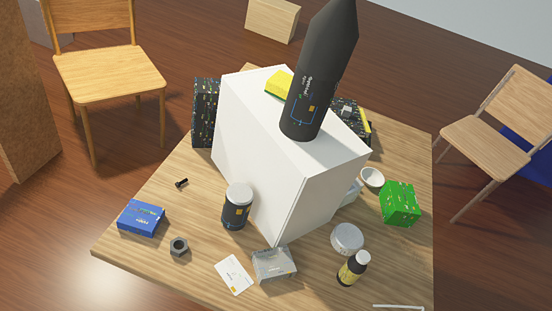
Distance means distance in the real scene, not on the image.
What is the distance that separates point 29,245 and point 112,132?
30.52 inches

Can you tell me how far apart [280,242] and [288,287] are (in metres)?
0.103

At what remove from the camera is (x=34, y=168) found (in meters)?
1.763

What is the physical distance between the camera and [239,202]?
0.783 meters

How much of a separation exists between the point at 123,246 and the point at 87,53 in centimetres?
140.9

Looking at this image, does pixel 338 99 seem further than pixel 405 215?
Yes

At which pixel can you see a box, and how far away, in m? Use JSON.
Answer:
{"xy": [273, 264], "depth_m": 0.800}

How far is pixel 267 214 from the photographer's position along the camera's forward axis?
2.714 ft

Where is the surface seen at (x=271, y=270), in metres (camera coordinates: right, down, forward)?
(-0.009, 0.263, 0.789)

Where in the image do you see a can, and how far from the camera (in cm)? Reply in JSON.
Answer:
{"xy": [347, 239], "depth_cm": 88.8}

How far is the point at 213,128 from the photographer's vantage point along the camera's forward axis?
987 mm

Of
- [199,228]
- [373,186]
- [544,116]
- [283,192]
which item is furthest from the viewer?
[544,116]

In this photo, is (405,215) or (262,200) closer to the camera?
(262,200)

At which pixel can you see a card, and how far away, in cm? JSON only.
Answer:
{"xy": [233, 274], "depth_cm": 79.1}

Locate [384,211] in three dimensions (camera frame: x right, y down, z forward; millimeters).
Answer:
(317, 163, 1006)

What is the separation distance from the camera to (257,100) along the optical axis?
788mm

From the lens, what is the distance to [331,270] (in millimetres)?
856

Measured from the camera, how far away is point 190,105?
2.400m

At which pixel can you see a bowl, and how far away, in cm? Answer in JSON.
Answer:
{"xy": [372, 177], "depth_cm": 111.1}

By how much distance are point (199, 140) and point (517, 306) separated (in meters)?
1.975

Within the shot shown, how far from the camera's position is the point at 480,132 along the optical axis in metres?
2.141
